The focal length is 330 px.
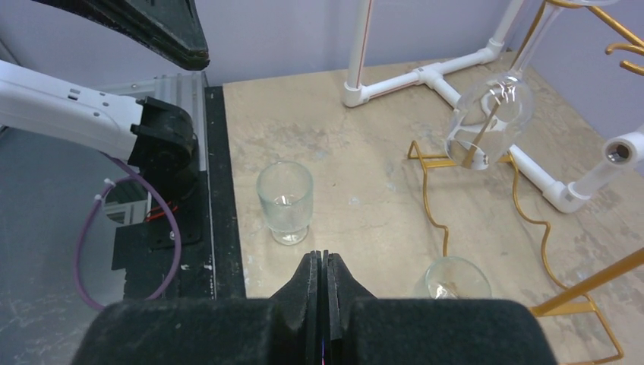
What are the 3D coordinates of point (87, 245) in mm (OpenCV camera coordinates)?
(-331, 81, 448)

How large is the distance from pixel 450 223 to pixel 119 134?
45.9 centimetres

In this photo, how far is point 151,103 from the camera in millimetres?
404

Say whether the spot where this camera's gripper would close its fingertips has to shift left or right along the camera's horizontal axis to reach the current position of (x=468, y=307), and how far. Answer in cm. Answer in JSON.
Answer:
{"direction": "right", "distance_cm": 1.6}

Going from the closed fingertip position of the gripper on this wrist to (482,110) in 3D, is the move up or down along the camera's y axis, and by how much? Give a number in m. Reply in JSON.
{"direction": "up", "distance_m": 0.099}

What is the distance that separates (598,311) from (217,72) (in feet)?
2.418

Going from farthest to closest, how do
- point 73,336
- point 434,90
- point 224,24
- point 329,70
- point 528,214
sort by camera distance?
point 329,70
point 434,90
point 224,24
point 528,214
point 73,336

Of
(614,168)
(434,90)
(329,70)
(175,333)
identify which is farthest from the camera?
(329,70)

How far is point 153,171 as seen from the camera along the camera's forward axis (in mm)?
412

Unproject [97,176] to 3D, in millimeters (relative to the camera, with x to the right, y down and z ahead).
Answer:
(-365, -17, 517)

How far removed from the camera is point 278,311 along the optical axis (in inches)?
1.32

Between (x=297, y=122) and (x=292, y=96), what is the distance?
7.6 centimetres

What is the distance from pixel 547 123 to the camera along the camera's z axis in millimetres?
651

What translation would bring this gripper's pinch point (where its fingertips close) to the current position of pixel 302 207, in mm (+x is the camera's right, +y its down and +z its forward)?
(-29, -1, 248)

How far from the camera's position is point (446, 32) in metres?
0.739

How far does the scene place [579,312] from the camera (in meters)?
0.388

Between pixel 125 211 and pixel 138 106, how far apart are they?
0.175 m

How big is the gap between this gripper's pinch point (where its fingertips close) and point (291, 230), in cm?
28.6

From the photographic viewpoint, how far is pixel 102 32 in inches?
22.46

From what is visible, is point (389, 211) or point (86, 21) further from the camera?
point (86, 21)

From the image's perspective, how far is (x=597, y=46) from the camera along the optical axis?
0.625 m

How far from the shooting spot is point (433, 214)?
1.684 ft

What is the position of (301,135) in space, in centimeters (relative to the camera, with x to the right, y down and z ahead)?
(-4.9, -9.3, 59.8)

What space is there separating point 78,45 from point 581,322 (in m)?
0.896

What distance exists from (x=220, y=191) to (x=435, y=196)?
0.344 metres

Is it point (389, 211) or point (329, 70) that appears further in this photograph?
point (329, 70)

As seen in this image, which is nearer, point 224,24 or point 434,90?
point 224,24
